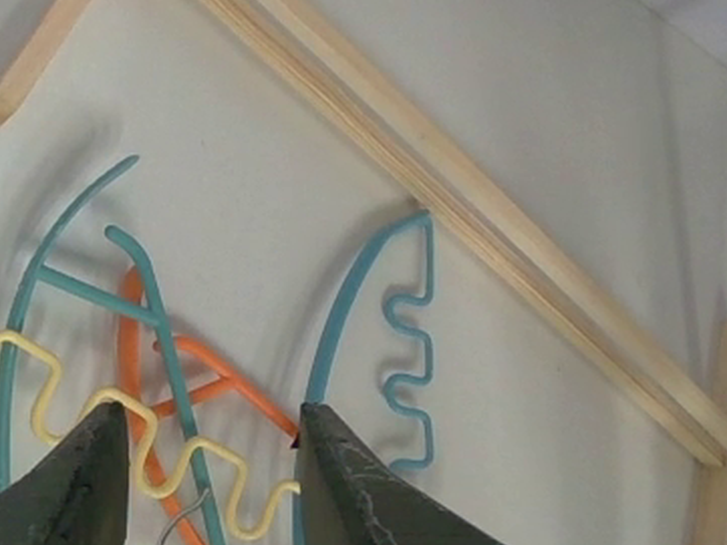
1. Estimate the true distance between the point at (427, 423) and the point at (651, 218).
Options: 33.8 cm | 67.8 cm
33.8 cm
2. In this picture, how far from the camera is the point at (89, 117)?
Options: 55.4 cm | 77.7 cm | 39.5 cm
39.5 cm
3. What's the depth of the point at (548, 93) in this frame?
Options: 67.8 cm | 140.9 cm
67.8 cm
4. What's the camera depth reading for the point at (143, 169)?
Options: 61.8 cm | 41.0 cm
41.0 cm
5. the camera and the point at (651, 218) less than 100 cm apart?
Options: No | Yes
Yes
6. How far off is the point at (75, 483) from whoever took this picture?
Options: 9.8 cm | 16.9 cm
9.8 cm
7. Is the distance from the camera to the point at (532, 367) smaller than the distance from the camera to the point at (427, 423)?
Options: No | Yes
No
